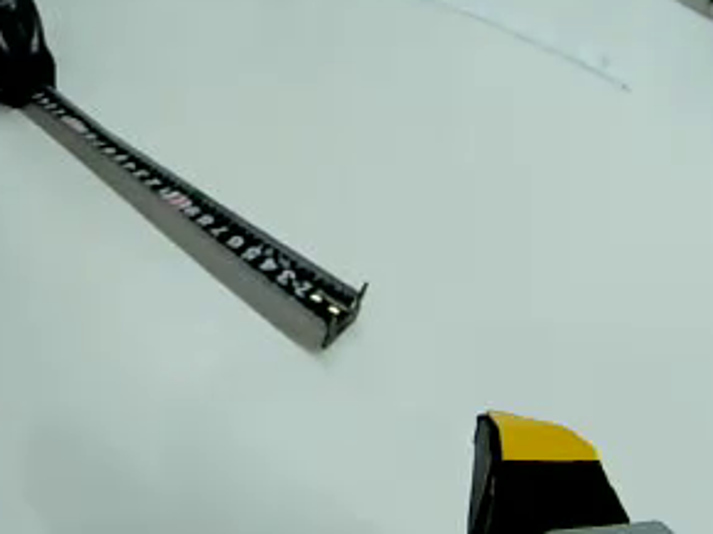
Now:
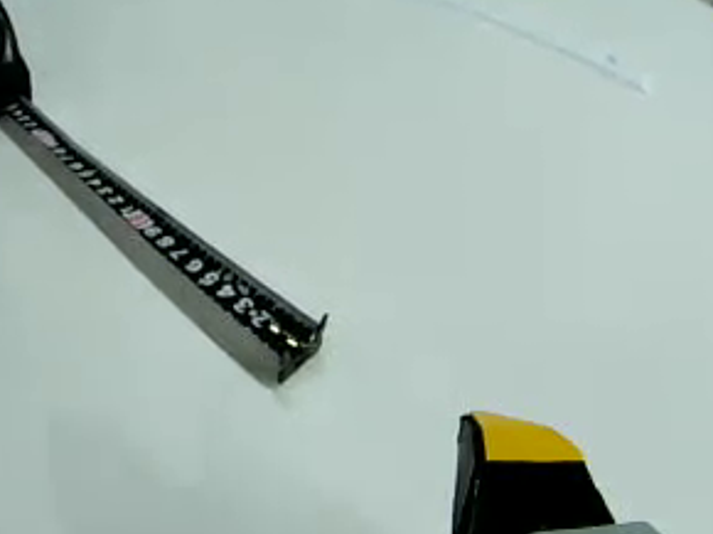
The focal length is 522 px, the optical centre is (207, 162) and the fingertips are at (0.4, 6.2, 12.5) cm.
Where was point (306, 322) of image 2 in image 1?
[346, 290]
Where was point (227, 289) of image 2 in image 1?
[269, 262]
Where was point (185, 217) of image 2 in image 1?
[220, 198]
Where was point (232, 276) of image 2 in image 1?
[273, 251]
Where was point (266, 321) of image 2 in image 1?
[309, 291]
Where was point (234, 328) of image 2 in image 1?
[277, 298]
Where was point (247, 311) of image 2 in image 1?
[290, 282]
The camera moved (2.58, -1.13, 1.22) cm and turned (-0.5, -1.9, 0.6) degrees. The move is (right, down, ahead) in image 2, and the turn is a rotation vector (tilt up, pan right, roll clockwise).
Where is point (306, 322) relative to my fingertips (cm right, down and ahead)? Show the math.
Match in image 1: (346, 290)
Lens distortion: small
Without the rotation = (346, 290) rotated by (0.5, 1.9, -0.6) degrees = (366, 285)
Shift in x = 366 − 306 = 60 px
Pixels from centre = 366 − 207 = 159 px
Depth = (focal length × move right − pixels from centre × move ahead) / shift = (522 × 2.58 − 159 × 1.22) / 60 = (1346.76 − 193.98) / 60 = 1152.78 / 60 = 19.2 cm
Right of the camera ≈ 3.8 cm
Down from the camera ≈ 6.2 cm
Offset = (right, down, depth) − fingertips = (3.8, 6.2, 19.2) − (0.4, 6.2, 12.5) = (3.4, 0.0, 6.7) cm
Between the fingers? no
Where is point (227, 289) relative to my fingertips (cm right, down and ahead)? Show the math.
Match in image 1: (269, 262)
Lens distortion: small
Without the rotation = (269, 262) rotated by (0.5, 1.9, -0.6) degrees = (288, 257)
Shift in x = 288 − 227 = 61 px
Pixels from centre = 288 − 207 = 81 px
Depth = (focal length × move right − pixels from centre × move ahead) / shift = (522 × 2.58 − 81 × 1.22) / 61 = (1346.76 − 98.82) / 61 = 1247.94 / 61 = 20.5 cm
Right of the camera = (x − centre x) × depth / focal length = (227 − 207) × 20.5 / 522 = 0.8 cm
Down from the camera = (y − centre y) × depth / focal length = (289 − 162) × 20.5 / 522 = 5.0 cm
Offset = (right, down, depth) − fingertips = (0.8, 5.0, 20.5) − (0.4, 6.2, 12.5) = (0.4, -1.2, 8.0) cm
Between the fingers? no
